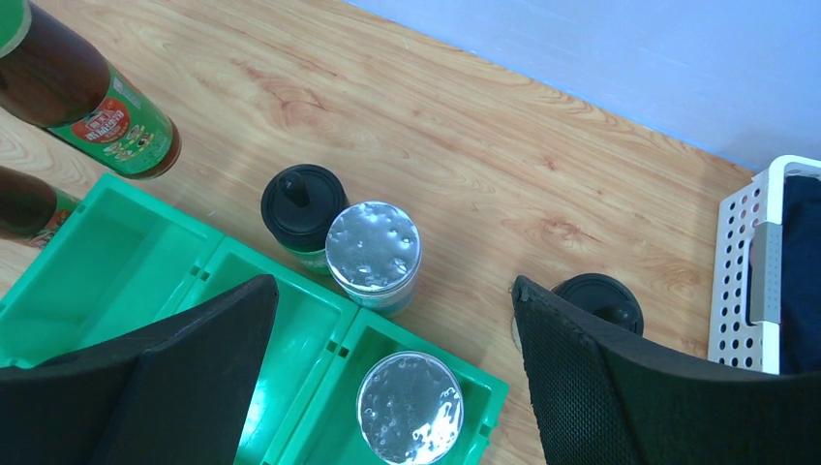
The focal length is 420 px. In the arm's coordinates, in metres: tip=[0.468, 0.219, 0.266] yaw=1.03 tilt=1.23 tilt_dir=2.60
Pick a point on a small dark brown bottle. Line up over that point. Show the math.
Small dark brown bottle: at (38, 207)
Spot straight below the gripper: (396, 337)
Error right in the image ≈ -0.276 m
Error up in the image ≈ 0.093 m
Image right, in the arm's axes = (cos(yaw), sin(yaw)) = (cos(1.03), sin(1.03)) = (0.515, 0.857)
Image up, in the arm's axes = (-sin(yaw), cos(yaw)) = (-0.857, 0.515)
Move = error right × image right + error up × image up = -0.276 × (0.515, 0.857) + 0.093 × (-0.857, 0.515) = (-0.222, -0.189) m
Goal = tip + move = (0.468, 0.219) + (-0.222, -0.189) = (0.246, 0.030) m
Distance to move = √((-0.222)² + (-0.189)²) = 0.292 m
Already lined up (within 0.02 m)? 0.292 ≥ 0.02, so no
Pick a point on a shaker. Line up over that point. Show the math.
Shaker: at (375, 244)
Spot straight below the gripper: (396, 337)
Error right in the image ≈ -0.012 m
Error up in the image ≈ 0.045 m
Image right, in the arm's axes = (cos(yaw), sin(yaw)) = (cos(1.03), sin(1.03)) = (0.515, 0.857)
Image up, in the arm's axes = (-sin(yaw), cos(yaw)) = (-0.857, 0.515)
Move = error right × image right + error up × image up = -0.012 × (0.515, 0.857) + 0.045 × (-0.857, 0.515) = (-0.045, 0.013) m
Goal = tip + move = (0.468, 0.219) + (-0.045, 0.013) = (0.423, 0.232) m
Distance to move = √((-0.045)² + 0.013²) = 0.047 m
Already lined up (within 0.02 m)? 0.047 ≥ 0.02, so no
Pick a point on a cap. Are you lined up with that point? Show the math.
Cap: at (303, 198)
Spot straight below the gripper: (396, 337)
Error right in the image ≈ -0.063 m
Error up in the image ≈ 0.086 m
Image right, in the arm's axes = (cos(yaw), sin(yaw)) = (cos(1.03), sin(1.03)) = (0.515, 0.857)
Image up, in the arm's axes = (-sin(yaw), cos(yaw)) = (-0.857, 0.515)
Move = error right × image right + error up × image up = -0.063 × (0.515, 0.857) + 0.086 × (-0.857, 0.515) = (-0.106, -0.010) m
Goal = tip + move = (0.468, 0.219) + (-0.106, -0.010) = (0.362, 0.209) m
Distance to move = √((-0.106)² + (-0.010)²) = 0.106 m
Lined up (within 0.02 m)? 0.106 ≥ 0.02, so no
